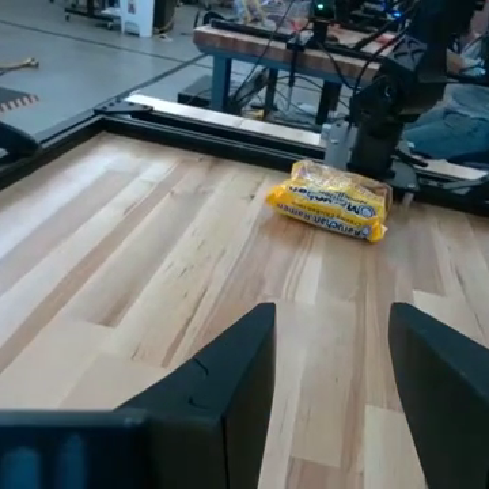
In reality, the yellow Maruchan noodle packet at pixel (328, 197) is 12 centimeters wide.
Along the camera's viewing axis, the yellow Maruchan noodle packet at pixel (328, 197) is 47 centimeters out.
